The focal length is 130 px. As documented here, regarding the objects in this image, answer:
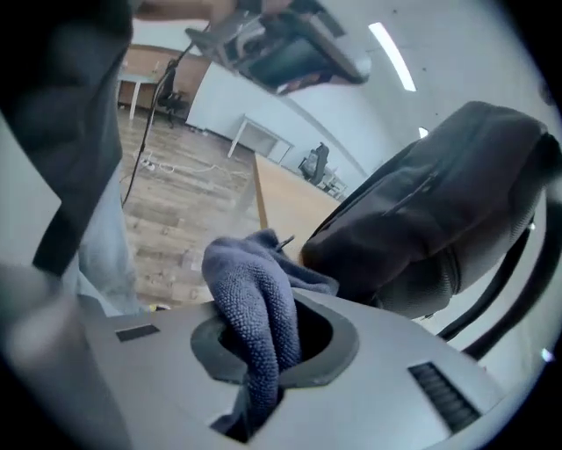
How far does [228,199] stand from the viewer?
1439mm

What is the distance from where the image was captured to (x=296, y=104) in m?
2.347

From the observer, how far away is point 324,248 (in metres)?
0.193

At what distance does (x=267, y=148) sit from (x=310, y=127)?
118.6cm

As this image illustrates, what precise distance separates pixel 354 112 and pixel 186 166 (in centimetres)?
383.8

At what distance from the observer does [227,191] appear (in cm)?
152.7

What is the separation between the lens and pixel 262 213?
0.848ft

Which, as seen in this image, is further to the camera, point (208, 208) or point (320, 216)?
point (208, 208)

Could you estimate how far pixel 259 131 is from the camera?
2727 millimetres

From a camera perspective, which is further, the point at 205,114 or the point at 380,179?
the point at 205,114

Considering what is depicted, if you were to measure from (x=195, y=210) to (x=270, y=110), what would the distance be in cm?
276.5

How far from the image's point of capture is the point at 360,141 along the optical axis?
3112 millimetres

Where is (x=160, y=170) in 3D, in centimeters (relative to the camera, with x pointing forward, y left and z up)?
(107.3, 124.8, 55.9)

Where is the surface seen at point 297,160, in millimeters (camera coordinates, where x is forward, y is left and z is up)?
(3452, -511, 1727)

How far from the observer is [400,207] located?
0.119 metres

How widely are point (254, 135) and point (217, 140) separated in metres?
0.860

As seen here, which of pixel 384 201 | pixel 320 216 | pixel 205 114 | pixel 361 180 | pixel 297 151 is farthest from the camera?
pixel 361 180
